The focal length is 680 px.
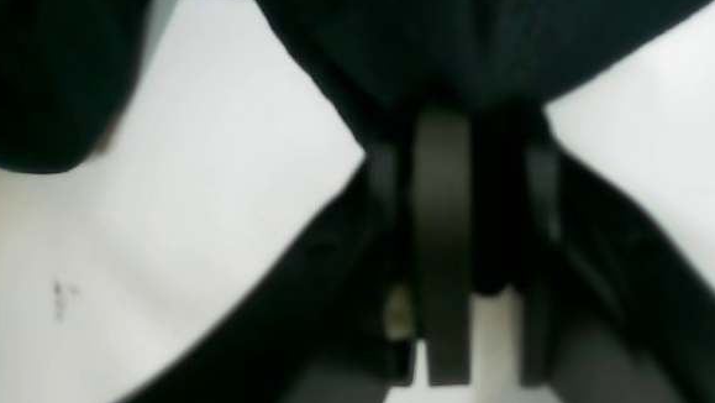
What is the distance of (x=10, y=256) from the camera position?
0.925ft

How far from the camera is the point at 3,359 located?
0.935ft

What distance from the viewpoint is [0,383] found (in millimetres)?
286

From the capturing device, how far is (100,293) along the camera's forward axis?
0.815 ft

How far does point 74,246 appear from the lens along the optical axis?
0.257m

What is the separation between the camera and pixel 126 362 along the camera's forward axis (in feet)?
0.787
